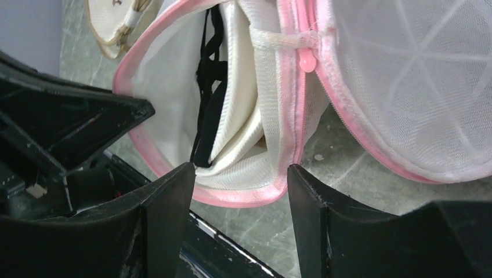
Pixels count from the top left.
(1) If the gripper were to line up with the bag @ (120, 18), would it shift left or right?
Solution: left
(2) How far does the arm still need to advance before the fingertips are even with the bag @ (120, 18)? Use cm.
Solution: 24.6 centimeters
